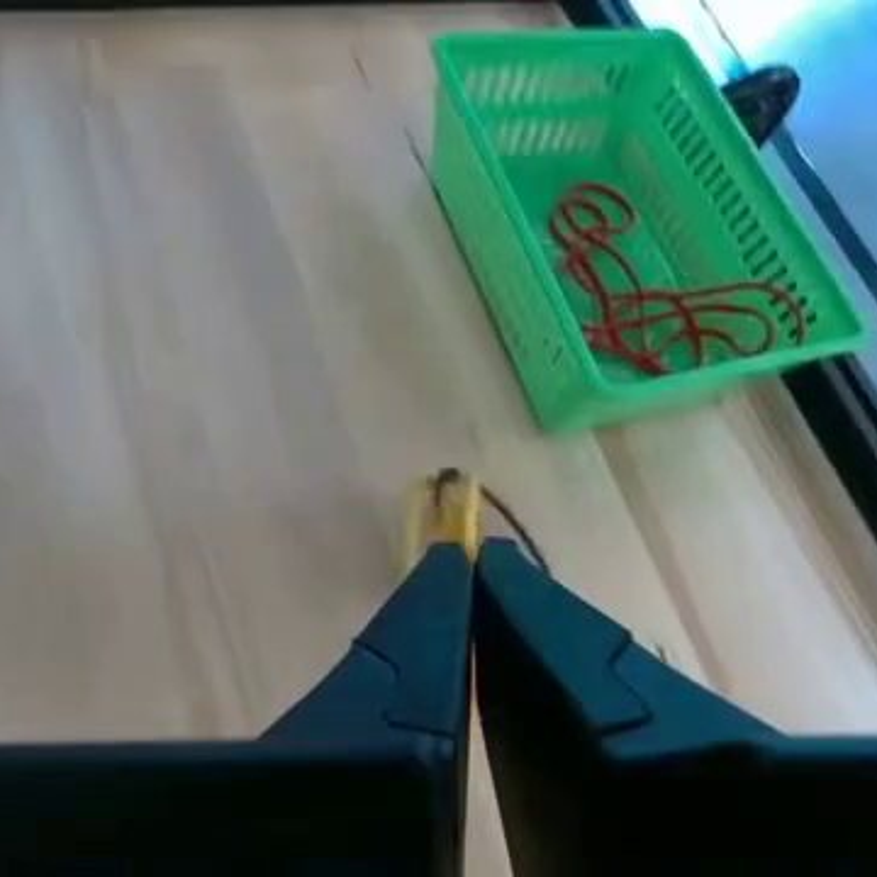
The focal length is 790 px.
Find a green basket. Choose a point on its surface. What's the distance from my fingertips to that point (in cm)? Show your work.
Where the fingertips would meet: at (478, 573), depth ~ 10.9 cm
Green basket: at (644, 222), depth ~ 33.9 cm
Forward = object depth - fingertip depth = 33.9 - 10.9 = 23.0 cm
Right of the fingertips ~ 9.3 cm
Down from the fingertips ~ -11.1 cm
Total distance = sqrt(forward**2 + right**2 + down**2) = sqrt(23.0**2 + 9.3**2 + (-11.1)**2) = 27.2 cm
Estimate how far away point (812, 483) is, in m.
0.30
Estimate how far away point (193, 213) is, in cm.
29.1
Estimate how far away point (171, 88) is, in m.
0.32
